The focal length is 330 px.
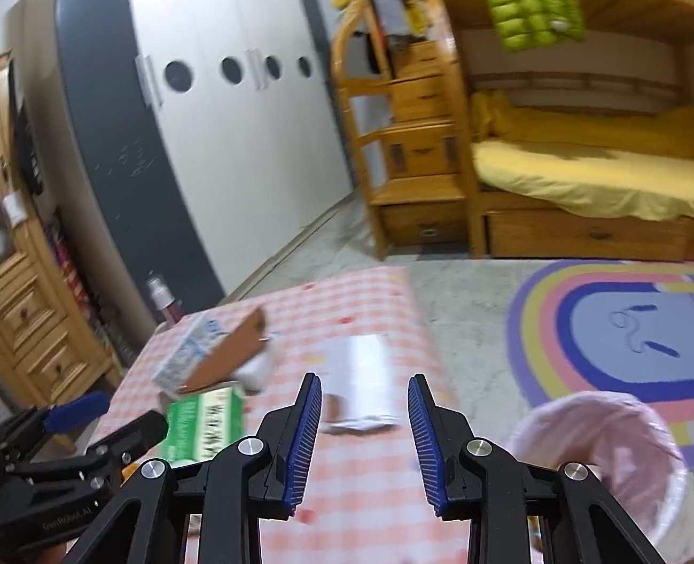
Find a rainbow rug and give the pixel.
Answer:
(652, 325)

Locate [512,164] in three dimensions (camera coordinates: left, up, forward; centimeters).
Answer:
(-63.2, 46.6, 110.4)

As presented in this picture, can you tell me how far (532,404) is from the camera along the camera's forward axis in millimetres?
654

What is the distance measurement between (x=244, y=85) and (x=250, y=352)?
5.570 feet

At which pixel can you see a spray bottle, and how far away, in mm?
(164, 295), 523 mm

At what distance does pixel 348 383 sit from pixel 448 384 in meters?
0.118

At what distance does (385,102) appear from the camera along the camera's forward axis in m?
2.436

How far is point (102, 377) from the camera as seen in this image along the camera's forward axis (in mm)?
1047

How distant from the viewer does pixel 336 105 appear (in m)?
2.355

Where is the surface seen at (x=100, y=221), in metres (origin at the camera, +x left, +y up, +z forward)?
(0.894, 0.236, 0.934)

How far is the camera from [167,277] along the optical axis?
1189 mm

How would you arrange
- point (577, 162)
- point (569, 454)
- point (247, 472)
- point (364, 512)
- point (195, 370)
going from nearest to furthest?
1. point (247, 472)
2. point (364, 512)
3. point (195, 370)
4. point (569, 454)
5. point (577, 162)

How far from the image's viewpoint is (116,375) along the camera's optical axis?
3.627ft

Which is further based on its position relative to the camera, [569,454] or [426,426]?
[569,454]

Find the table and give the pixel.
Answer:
(359, 501)

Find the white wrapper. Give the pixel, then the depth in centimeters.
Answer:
[364,383], 29.3 centimeters

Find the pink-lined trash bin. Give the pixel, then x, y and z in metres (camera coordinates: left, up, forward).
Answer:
(609, 452), at (-0.397, -0.252, 0.328)

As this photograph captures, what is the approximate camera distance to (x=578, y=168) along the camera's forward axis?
985 millimetres

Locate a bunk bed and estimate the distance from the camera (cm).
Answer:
[600,170], 94.9 cm

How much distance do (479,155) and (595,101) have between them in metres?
1.644

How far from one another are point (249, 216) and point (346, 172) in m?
1.156

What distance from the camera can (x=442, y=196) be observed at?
128.1 centimetres

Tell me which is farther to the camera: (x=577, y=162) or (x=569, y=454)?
(x=577, y=162)
